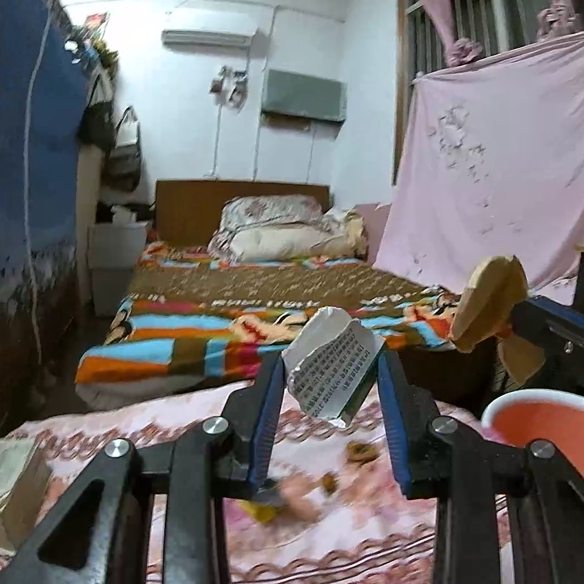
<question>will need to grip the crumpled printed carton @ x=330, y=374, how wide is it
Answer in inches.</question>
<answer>~1.2 in</answer>
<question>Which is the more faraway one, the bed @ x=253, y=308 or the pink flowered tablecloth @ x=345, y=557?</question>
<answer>the bed</answer>
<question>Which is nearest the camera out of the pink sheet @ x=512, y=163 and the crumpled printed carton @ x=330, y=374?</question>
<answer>the crumpled printed carton</answer>
